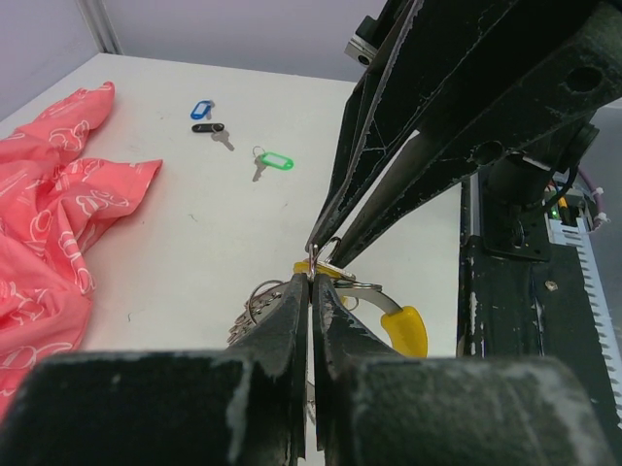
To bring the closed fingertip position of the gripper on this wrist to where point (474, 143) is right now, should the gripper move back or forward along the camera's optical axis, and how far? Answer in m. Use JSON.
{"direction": "back", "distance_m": 0.032}

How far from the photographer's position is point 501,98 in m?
0.104

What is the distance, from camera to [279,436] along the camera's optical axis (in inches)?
2.13

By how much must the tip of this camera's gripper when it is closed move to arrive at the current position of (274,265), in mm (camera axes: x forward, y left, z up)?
(256, 43, -16)

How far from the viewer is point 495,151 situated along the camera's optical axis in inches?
4.68

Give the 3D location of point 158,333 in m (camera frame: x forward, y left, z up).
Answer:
(0.354, 0.148, -0.095)

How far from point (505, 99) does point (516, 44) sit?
1.5 cm

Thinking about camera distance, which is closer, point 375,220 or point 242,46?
point 375,220

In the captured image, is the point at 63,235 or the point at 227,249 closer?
the point at 63,235

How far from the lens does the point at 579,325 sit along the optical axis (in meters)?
0.350

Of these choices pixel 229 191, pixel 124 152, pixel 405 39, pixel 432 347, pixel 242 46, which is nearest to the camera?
pixel 405 39

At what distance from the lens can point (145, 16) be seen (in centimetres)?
73.0

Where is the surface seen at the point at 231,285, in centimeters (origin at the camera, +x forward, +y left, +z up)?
(38.9, 8.7, -5.5)

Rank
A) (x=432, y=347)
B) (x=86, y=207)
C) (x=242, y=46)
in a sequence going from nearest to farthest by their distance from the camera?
(x=432, y=347), (x=86, y=207), (x=242, y=46)

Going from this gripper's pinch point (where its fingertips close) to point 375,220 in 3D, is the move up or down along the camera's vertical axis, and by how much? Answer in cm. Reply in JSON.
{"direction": "up", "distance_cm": 2.4}

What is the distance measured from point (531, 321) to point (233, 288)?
29.0 cm

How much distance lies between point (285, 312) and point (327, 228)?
0.056 meters

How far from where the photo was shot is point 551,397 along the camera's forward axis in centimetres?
3.1

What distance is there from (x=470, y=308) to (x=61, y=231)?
15.61 inches

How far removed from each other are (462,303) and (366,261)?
0.342 feet

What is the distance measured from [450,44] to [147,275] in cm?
37.9

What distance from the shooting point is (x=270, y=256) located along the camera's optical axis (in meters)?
0.412

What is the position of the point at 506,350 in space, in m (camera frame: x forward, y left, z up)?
(0.338, -0.171, -0.107)

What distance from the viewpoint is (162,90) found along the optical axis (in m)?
0.646

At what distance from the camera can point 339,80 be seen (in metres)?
0.727

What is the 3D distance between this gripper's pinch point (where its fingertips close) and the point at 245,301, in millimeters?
241
